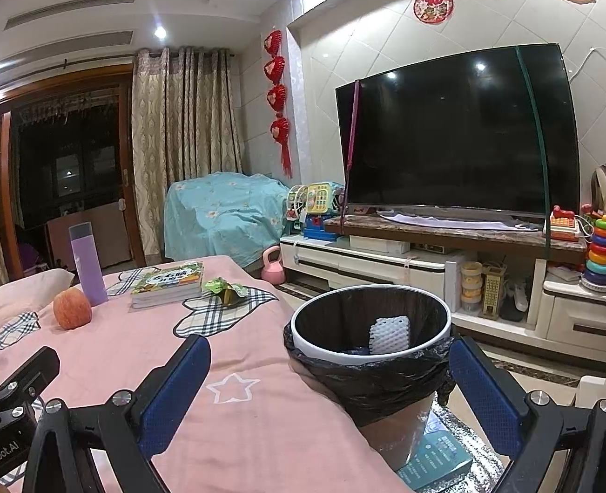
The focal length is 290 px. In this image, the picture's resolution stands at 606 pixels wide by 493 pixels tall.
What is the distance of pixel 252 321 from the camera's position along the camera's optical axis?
418 millimetres

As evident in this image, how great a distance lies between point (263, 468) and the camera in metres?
0.170

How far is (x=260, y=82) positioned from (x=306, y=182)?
1205 millimetres

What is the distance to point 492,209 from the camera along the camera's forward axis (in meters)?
0.982

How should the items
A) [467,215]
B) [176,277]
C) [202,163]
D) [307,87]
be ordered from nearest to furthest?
[176,277] → [467,215] → [307,87] → [202,163]

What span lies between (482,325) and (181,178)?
8.444ft

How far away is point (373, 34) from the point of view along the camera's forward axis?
54.33 inches

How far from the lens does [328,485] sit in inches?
5.88

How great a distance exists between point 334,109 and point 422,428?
1907mm

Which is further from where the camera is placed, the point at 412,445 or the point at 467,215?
the point at 467,215

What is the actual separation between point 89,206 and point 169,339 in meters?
3.803

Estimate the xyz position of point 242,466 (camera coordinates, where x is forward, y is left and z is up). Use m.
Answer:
(0.172, 0.052, -0.170)

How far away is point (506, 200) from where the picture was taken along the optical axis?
0.922m

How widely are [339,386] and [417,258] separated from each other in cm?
101.0

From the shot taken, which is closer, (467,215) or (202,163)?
(467,215)

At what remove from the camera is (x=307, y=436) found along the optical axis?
0.199 metres

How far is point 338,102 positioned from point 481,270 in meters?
1.162

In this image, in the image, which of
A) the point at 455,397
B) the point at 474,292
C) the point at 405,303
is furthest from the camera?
the point at 474,292

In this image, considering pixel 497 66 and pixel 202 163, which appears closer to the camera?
pixel 497 66

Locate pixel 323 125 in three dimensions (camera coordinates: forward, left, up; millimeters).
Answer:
(1915, -132, 865)

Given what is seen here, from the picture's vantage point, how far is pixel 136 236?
2.402 meters

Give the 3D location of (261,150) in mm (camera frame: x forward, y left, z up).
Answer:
(2577, 397, 897)

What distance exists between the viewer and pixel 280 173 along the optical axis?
2.294 m
